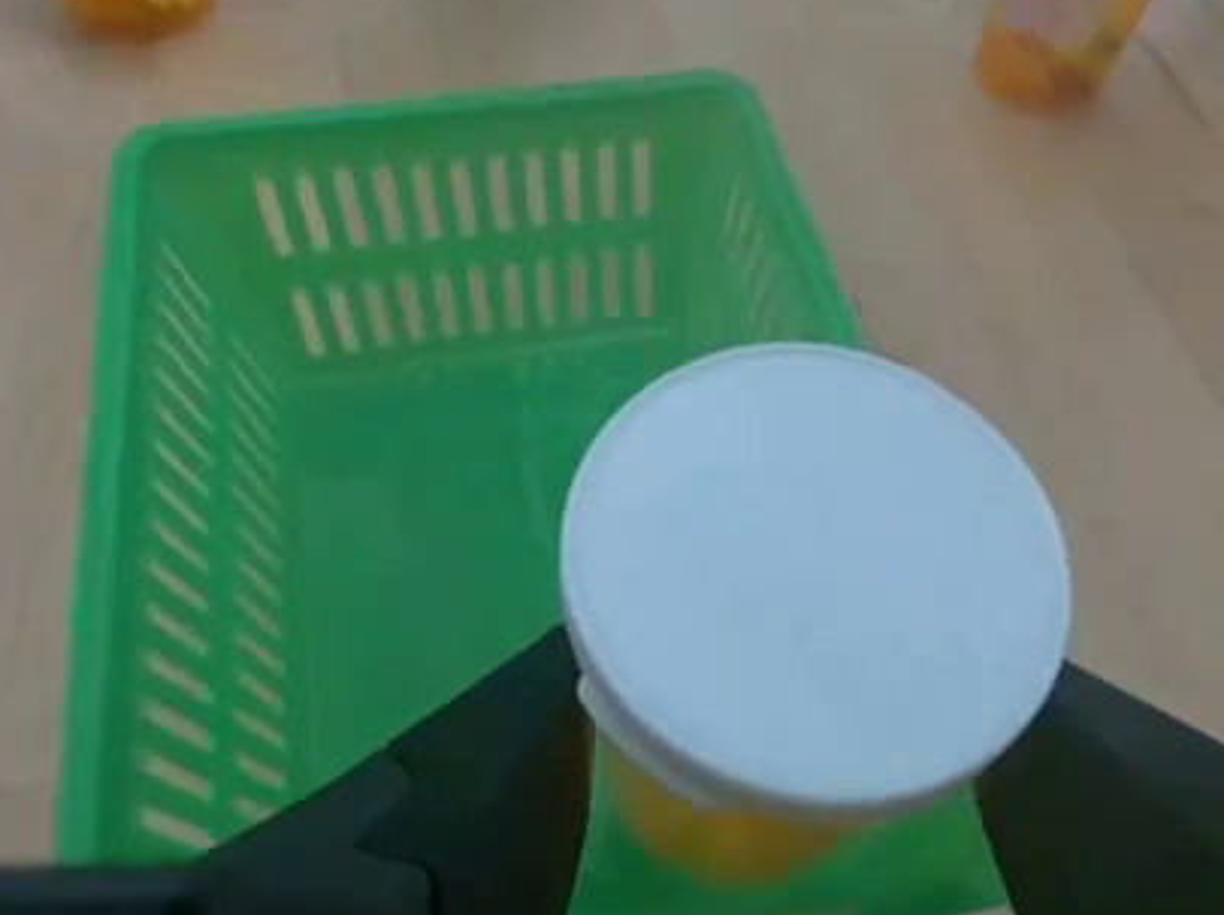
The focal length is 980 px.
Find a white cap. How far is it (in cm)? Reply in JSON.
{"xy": [817, 557], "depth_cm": 8.6}
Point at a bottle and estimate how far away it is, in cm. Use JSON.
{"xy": [1059, 28], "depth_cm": 25.7}
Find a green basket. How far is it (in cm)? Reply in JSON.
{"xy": [412, 276], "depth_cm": 19.6}
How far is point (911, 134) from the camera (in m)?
0.269
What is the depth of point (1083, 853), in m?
0.079
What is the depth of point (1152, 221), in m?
0.256
